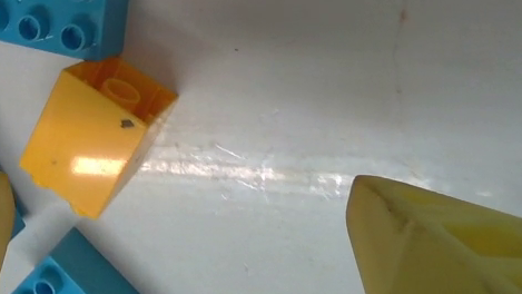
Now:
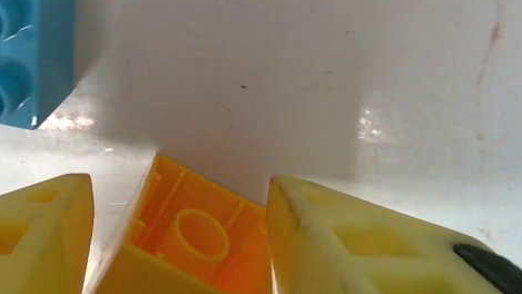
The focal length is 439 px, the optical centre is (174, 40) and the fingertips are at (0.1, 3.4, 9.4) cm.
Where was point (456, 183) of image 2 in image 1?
[384, 123]
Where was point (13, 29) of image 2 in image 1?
out of view
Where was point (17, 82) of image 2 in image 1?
[90, 29]
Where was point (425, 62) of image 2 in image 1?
[357, 35]
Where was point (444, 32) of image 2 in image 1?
[369, 14]
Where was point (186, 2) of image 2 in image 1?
out of view
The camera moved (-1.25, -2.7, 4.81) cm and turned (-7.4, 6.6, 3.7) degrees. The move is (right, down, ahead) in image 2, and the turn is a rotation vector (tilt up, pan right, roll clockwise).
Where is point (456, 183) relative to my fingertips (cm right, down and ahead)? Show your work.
In image 1: (384, 123)
Lens distortion: small
Corrected for the turn = (384, 123) rotated by (7.4, -6.6, -3.7) degrees = (325, 52)
Shift in x = 325 − 456 = -131 px
Pixels from centre = 325 − 174 = 151 px
Depth = (focal length × move right − pixels from centre × move ahead) ÷ shift = (439 × (-1.25) − 151 × 4.81) ÷ (-131) = (-548.75 − 726.31) ÷ (-131) = -1275.06 ÷ (-131) = 9.7 cm
Right of the camera = (x − centre x) × depth ÷ focal length = (456 − 174) × 9.7 ÷ 439 = 6.2 cm
Down from the camera = (y − centre y) × depth ÷ focal length = (183 − 40) × 9.7 ÷ 439 = 3.2 cm
Offset = (right, down, depth) − fingertips = (6.2, 3.2, 9.7) − (0.1, 3.4, 9.4) = (6.1, -0.2, 0.3) cm
Between the fingers? no
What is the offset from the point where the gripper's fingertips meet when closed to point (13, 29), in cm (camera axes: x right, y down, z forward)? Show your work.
In image 1: out of view, so can't triangulate
Depth ≈ 8.1 cm
Right of the camera = (x − centre x) × depth ÷ focal length = (13 − 174) × 8.1 ÷ 439 = -3.0 cm
Down from the camera = (y − centre y) × depth ÷ focal length = (29 − 40) × 8.1 ÷ 439 = -0.2 cm
Offset = (right, down, depth) − fingertips = (-3.0, -0.2, 8.1) − (0.1, 3.4, 9.4) = (-3.1, -3.6, -1.3) cm
Between the fingers? no
